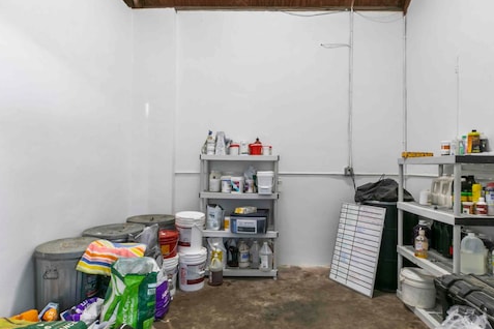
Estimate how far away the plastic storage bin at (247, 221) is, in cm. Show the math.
Edges: (230, 223), (268, 222)
Physical span ≈ 36.4 cm
Span in the image = √((268 - 230)² + (223 - 222)²) = 38 px
Focal length ≈ 280 px
Depth = focal length · physical span / span in the image = 280 · 36.4 / 38 = 268.2 cm
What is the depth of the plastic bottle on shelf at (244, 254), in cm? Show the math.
Edges: (243, 240), (243, 268)
Physical span ≈ 28.8 cm
Span in the image = 268 - 240 = 28 px
Depth = focal length · physical span / span in the image = 280 · 28.8 / 28 = 288.0 cm
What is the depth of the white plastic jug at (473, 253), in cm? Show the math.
Edges: (474, 232), (472, 274)
Physical span ≈ 27.0 cm
Span in the image = √((474 - 472)² + (274 - 232)²) = 42 px
Depth = focal length · physical span / span in the image = 280 · 27.0 / 42 = 180.0 cm
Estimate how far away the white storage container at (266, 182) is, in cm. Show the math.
Edges: (265, 170), (265, 194)
Physical span ≈ 23.9 cm
Span in the image = 194 - 170 = 24 px
Depth = focal length · physical span / span in the image = 280 · 23.9 / 24 = 278.8 cm
